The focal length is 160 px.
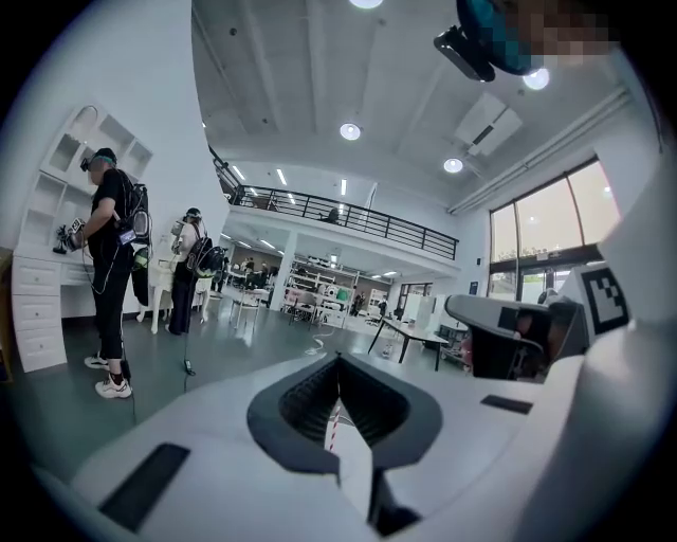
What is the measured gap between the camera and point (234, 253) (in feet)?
24.693

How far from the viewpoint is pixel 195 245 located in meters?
1.421

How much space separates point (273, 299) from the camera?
4342 mm

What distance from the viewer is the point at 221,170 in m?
3.884

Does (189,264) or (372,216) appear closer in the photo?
(189,264)

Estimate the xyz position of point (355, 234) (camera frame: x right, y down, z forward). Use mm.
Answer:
(548, -1104, 4441)

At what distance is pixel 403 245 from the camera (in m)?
4.430

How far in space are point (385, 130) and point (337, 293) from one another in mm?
5500

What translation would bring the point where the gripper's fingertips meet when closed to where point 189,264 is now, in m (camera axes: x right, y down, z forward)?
(-1.595, -0.154, 1.262)

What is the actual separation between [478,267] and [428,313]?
7.229ft

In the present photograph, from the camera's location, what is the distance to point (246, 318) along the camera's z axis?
311.1 centimetres

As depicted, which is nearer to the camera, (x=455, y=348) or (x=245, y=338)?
(x=245, y=338)

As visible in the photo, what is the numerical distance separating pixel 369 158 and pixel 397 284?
5.308 m

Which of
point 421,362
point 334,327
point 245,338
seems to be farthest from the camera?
point 334,327

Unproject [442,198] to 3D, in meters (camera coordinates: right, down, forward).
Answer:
(3.807, -2.693, 4.824)

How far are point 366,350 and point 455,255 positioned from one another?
14.821 ft

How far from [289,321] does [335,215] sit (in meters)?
3.631

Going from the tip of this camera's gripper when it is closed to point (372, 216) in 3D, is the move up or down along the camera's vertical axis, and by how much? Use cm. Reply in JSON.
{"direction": "up", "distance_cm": 186.7}

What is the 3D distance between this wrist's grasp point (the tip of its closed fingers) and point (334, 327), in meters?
4.480

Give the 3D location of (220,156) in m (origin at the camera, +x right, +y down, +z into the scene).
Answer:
(-4.929, -4.991, 4.991)

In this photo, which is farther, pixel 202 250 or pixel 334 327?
pixel 334 327

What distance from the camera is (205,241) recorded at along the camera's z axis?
1.466m

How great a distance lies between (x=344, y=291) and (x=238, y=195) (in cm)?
507.4

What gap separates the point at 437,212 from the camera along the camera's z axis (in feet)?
16.530

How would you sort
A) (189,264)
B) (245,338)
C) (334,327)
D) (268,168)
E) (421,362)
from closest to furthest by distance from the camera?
(189,264) < (245,338) < (421,362) < (334,327) < (268,168)

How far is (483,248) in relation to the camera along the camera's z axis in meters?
3.631

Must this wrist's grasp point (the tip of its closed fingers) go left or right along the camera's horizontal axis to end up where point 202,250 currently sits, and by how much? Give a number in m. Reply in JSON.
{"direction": "left", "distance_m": 1.466}
